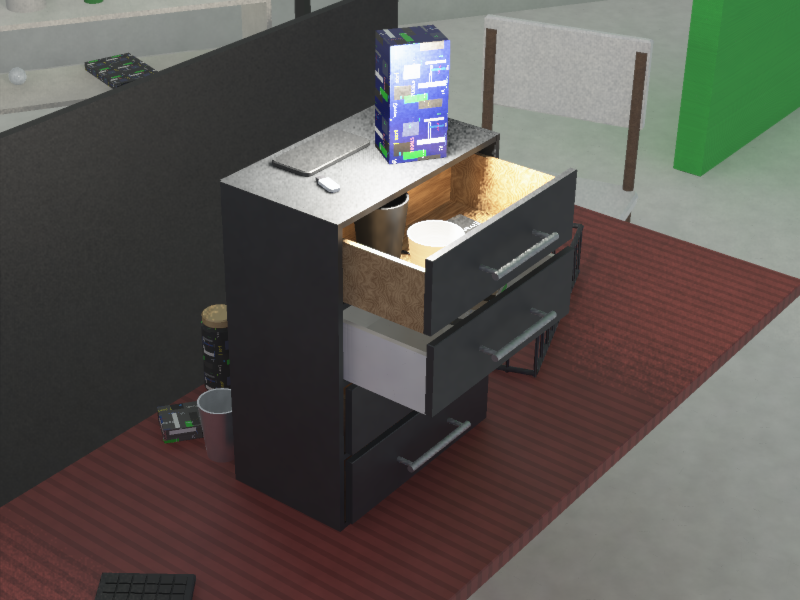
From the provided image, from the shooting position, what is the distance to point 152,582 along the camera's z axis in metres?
2.004

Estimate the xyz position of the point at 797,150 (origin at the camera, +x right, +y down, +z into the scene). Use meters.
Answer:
(1.360, -0.512, 4.997)

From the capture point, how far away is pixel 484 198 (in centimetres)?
217.6

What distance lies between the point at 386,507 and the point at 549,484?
0.842 feet

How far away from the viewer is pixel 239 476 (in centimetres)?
222.8

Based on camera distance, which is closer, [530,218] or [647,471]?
[530,218]

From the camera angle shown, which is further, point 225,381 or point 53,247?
point 53,247

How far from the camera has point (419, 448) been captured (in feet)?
7.285

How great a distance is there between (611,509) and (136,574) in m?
1.510

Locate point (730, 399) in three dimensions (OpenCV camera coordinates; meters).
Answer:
(0.830, 0.250, 3.665)

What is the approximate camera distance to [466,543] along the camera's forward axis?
83.17 inches

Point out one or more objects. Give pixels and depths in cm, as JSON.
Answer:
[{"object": "plug", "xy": [328, 184], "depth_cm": 196.5}, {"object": "cup", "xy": [217, 424], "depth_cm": 222.7}]

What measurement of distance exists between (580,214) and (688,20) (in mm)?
3365

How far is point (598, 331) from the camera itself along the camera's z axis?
8.631 feet

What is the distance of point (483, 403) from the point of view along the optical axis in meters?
2.346

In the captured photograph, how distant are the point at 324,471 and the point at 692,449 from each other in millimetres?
1603

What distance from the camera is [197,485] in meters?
2.222

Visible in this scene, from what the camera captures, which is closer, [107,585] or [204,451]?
[107,585]
